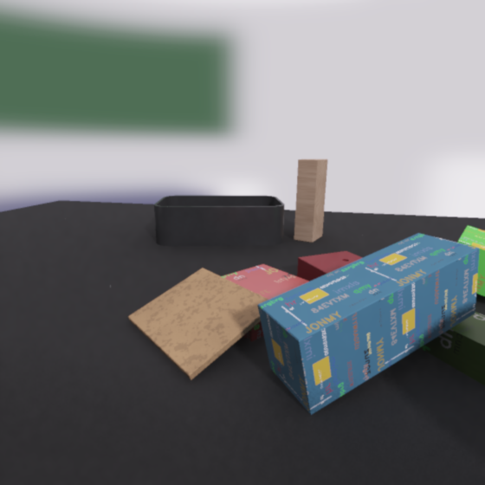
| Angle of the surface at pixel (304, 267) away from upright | 1° |
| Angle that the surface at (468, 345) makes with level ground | 90° |
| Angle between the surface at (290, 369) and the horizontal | 77° |
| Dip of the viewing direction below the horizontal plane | 16° |
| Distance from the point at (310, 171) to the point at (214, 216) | 149 millimetres |
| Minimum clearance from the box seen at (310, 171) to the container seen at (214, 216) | 18 millimetres |
